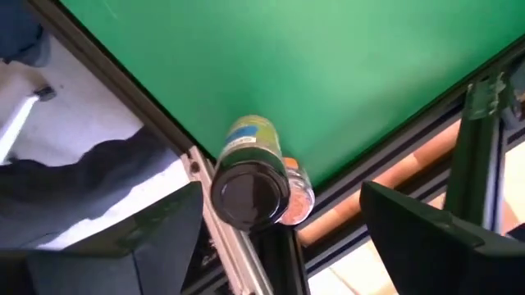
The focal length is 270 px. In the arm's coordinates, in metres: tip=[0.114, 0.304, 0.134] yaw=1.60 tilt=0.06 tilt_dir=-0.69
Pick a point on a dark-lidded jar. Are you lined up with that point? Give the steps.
Dark-lidded jar: pixel (249, 188)
Where the gripper would land: (279, 105)
Error right in the image ≈ -0.019 m
Error up in the image ≈ -0.018 m
Image right, in the arm's axes = (cos(yaw), sin(yaw)) = (cos(1.60), sin(1.60)) = (-0.029, 1.000)
Image up, in the arm's axes = (-sin(yaw), cos(yaw)) = (-1.000, -0.029)
Move = error right * image right + error up * image up = -0.019 * (-0.029, 1.000) + (-0.018) * (-1.000, -0.029) = (0.019, -0.018) m
Target = tip + move = (0.114, 0.304) + (0.019, -0.018) = (0.133, 0.286) m
Distance to move = sqrt(0.019^2 + (-0.018)^2) = 0.026 m
Lined up (within 0.02 m)? 0.026 >= 0.02, so no
